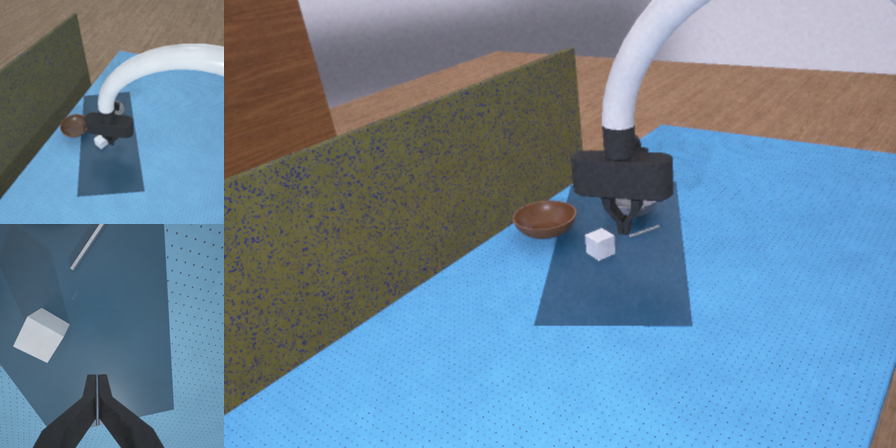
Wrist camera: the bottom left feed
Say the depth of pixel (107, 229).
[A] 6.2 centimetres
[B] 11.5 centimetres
[B]
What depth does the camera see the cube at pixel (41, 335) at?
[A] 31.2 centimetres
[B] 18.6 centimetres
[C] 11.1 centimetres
[C]
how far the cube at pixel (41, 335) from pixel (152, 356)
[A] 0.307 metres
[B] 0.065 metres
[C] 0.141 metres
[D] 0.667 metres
[C]
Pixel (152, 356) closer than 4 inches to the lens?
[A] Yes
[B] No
[B]
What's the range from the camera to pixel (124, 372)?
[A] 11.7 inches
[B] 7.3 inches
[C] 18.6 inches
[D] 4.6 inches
[B]
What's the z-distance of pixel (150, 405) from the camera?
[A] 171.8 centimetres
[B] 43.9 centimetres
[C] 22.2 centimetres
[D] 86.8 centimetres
[C]
